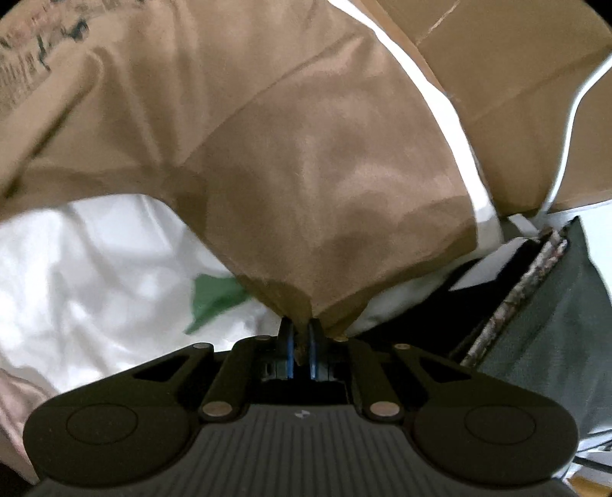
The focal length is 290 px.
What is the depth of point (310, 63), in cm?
17.9
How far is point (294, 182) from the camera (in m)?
0.17
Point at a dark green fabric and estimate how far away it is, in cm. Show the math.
Position in the image: (215, 296)
Edge pixels: (195, 278), (217, 315)
Apparent size = √((217 − 195)² + (315 − 278)²) = 43 px
Real size ≈ 2.5 cm
Depth = focal length × real size ÷ apparent size = 290 × 2.5 ÷ 43 = 16.9 cm
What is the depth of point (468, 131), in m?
0.25
